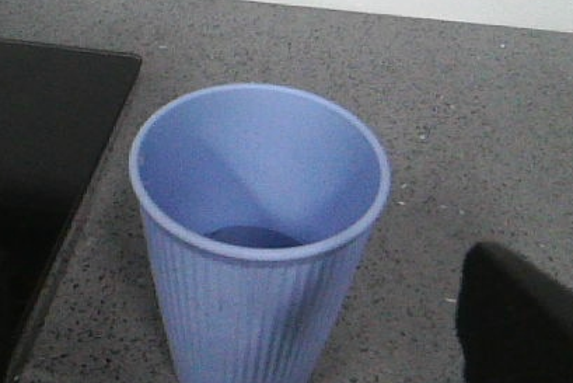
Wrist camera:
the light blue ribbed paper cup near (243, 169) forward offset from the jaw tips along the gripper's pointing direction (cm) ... 14.3
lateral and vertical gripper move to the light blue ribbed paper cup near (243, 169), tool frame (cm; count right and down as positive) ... 0.2, 4.4
